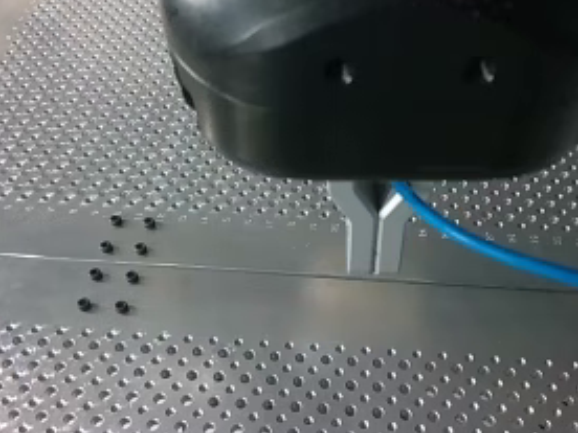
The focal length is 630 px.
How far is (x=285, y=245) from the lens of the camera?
1.847 feet

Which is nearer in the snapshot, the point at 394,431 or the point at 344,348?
the point at 394,431

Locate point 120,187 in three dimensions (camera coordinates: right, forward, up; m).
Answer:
(-0.159, 0.615, 0.028)

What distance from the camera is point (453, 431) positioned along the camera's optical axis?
1.466 ft

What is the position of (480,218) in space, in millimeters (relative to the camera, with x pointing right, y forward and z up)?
(177, 578, -2)

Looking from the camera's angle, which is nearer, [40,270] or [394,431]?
[394,431]

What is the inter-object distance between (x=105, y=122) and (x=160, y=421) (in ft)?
1.126

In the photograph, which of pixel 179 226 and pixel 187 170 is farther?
pixel 187 170

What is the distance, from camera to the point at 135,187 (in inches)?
24.21

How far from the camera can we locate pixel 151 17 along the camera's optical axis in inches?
31.88

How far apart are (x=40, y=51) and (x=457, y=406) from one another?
61.1 centimetres

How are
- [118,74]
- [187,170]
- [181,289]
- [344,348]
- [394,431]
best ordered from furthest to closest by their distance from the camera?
[118,74]
[187,170]
[181,289]
[344,348]
[394,431]

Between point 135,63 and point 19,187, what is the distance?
21.0 centimetres

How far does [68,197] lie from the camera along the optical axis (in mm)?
608

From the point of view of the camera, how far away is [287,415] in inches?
18.06

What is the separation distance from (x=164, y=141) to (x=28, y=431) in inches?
12.13

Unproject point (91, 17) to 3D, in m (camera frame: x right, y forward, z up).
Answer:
(-0.243, 0.809, 0.245)

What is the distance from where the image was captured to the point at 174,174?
2.049 ft

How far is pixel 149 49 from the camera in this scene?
0.764 meters

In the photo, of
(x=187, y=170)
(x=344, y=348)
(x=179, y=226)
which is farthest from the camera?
(x=187, y=170)

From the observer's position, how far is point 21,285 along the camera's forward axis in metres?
0.542

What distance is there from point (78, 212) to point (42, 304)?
101 millimetres

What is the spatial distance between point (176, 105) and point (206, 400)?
0.345 metres
